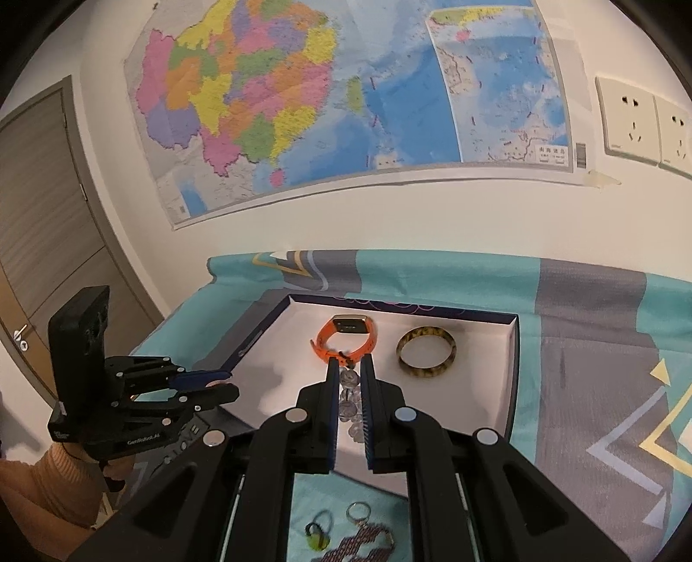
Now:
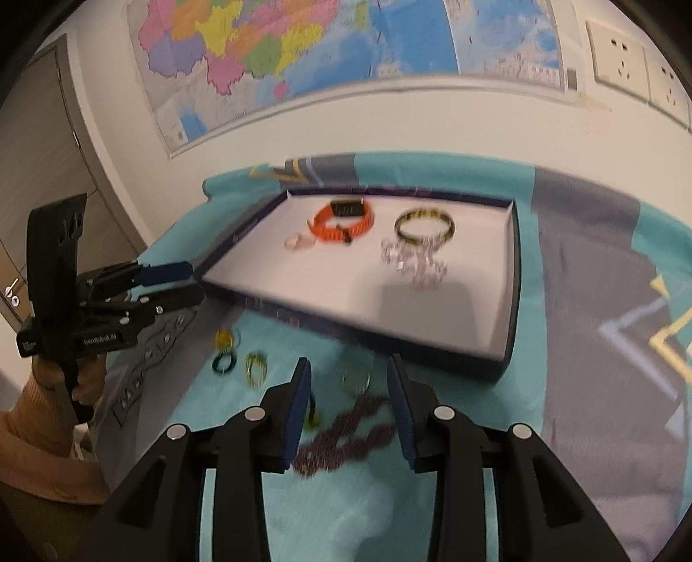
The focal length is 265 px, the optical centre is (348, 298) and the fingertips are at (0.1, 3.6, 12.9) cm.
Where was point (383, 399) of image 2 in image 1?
[381, 529]
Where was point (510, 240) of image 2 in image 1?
[510, 358]
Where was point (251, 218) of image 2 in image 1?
[255, 330]
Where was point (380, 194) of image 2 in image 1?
[383, 310]
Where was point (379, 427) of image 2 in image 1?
[377, 550]
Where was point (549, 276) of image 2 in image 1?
[546, 393]
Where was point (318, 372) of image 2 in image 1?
[326, 504]
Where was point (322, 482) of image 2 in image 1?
out of view
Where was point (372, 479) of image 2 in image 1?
out of view
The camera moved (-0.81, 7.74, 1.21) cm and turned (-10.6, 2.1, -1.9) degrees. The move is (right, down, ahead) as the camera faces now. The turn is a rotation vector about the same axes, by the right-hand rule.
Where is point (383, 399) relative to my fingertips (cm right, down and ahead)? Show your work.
Match in image 1: (381, 529)
Lens distortion: too large to triangulate
Depth ≈ 15.3 cm
Right of the camera ≈ 2.2 cm
Down from the camera ≈ 6.2 cm
From the fingertips = (right, down, depth) - fingertips = (2.2, 6.2, 15.3) - (0.1, 3.6, 12.9) = (2.1, 2.6, 2.4) cm
Would the fingertips close on that exact spot? no
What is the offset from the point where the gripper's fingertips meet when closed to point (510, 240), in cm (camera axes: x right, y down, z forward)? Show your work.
Match in image 1: (510, 358)
Lens distortion: too large to triangulate
Depth ≈ 20.7 cm
Right of the camera ≈ 15.0 cm
Down from the camera ≈ -5.4 cm
From the fingertips = (right, down, depth) - fingertips = (15.0, -5.4, 20.7) - (0.1, 3.6, 12.9) = (14.9, -9.0, 7.8) cm
Would the fingertips close on that exact spot? no
